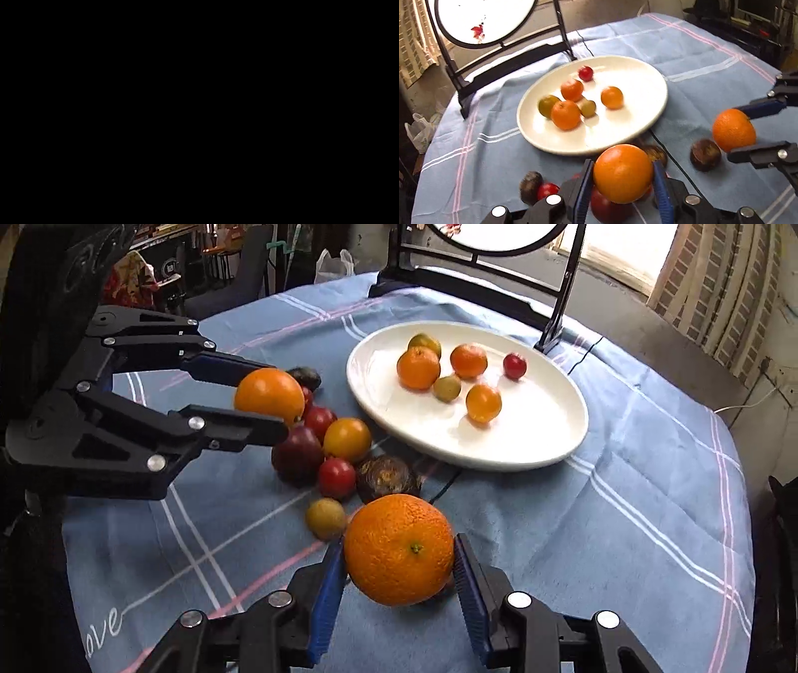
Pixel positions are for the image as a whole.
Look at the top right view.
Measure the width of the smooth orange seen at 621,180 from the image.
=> ~3.6 centimetres
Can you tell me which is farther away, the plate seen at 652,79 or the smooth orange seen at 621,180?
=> The plate
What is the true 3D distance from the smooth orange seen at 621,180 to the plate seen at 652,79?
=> ~25.1 centimetres
